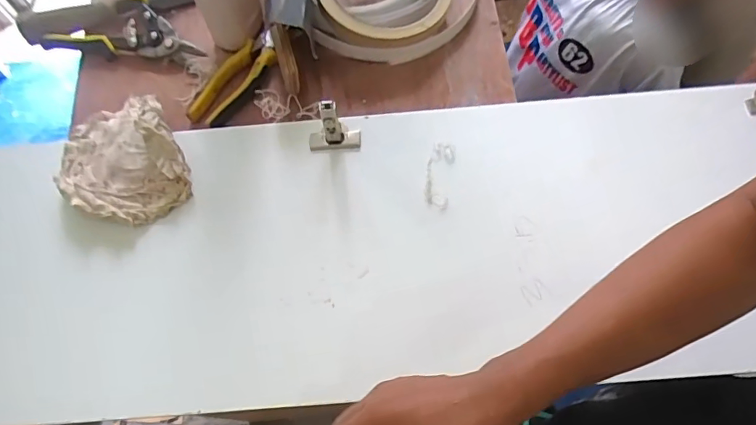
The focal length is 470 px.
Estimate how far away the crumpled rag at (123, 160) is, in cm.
57.5
